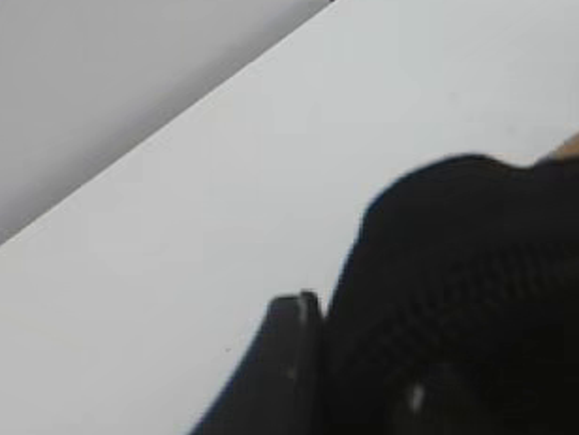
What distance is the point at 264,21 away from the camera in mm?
569

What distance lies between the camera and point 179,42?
533mm

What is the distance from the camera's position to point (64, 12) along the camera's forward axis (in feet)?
1.56

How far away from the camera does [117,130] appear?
529mm

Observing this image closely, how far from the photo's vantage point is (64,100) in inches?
19.65

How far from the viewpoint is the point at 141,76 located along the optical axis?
1.724ft
